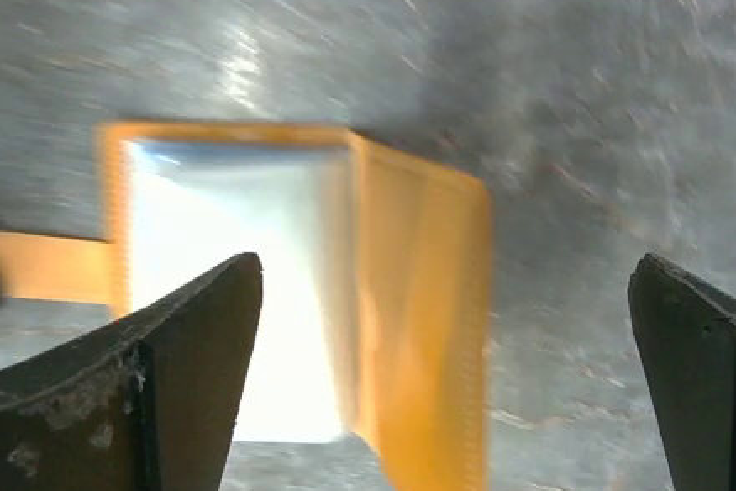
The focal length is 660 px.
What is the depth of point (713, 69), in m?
0.20
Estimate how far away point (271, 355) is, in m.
0.22
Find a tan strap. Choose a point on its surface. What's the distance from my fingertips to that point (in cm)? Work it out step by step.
Where the fingertips would meet: at (443, 270), depth: about 14.9 cm
Tan strap: at (39, 266), depth: about 21.7 cm
Ahead = object depth - fingertip depth = 21.7 - 14.9 = 6.8 cm
Right of the fingertips: about -13.5 cm
Down from the fingertips: about 0.7 cm
Straight-line distance = sqrt(ahead^2 + right^2 + down^2) = sqrt(6.8^2 + (-13.5)^2 + 0.7^2) = 15.1 cm
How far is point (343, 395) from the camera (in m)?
0.23
